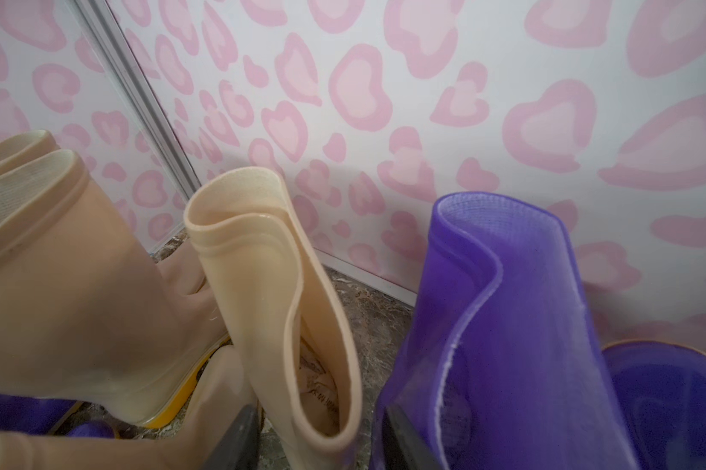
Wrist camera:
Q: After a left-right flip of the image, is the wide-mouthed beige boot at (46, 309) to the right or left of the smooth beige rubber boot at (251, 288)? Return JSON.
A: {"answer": "right"}
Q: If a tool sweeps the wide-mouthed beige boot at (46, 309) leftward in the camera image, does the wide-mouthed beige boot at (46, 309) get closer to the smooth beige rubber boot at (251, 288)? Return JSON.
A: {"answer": "no"}
